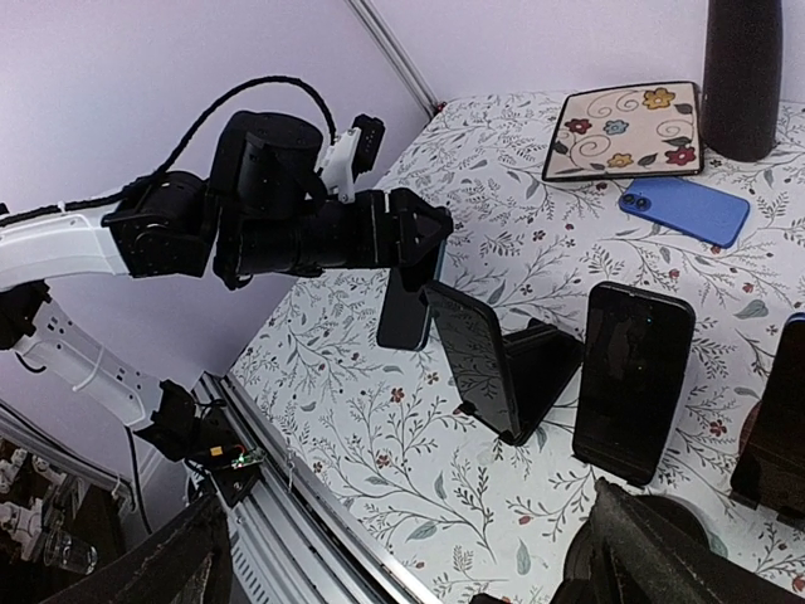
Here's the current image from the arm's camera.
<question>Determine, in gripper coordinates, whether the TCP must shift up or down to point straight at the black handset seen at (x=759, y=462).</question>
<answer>It's down in the gripper's frame.</answer>
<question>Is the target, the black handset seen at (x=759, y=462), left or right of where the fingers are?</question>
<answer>From what I can see, right.</answer>
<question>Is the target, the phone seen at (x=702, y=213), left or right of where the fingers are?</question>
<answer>From what I can see, right.</answer>
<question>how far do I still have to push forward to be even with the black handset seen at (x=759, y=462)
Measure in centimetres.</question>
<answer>Approx. 7.3cm.</answer>
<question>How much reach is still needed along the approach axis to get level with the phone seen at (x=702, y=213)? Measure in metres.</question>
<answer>Roughly 0.309m ahead of the tips.</answer>
